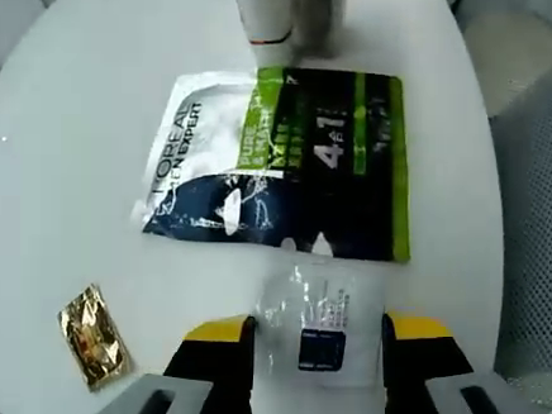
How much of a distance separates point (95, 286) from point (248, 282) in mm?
111

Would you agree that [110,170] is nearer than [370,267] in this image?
No

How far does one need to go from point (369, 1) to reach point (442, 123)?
0.143 metres

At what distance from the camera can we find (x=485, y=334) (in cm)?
10.3

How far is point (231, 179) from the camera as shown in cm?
14.6

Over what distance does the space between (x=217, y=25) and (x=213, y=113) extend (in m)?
0.104

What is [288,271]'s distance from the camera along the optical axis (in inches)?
5.15

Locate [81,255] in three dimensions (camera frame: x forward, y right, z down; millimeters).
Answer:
(153, -141, 34)

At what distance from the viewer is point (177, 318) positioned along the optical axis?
5.22 inches

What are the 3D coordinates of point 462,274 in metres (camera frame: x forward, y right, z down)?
(0.115, 0.099, 0.037)

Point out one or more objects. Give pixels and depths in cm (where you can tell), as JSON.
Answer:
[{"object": "dark blue label", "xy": [322, 352], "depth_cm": 11.7}, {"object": "small gold foil packet", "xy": [91, 334]}]

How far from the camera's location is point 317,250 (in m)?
0.129

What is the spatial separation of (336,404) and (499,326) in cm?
10.3

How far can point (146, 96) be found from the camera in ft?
0.591

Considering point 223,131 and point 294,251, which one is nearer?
point 294,251

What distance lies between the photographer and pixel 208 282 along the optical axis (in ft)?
0.444

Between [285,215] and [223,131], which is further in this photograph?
[223,131]

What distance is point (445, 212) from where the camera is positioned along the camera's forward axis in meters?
0.126
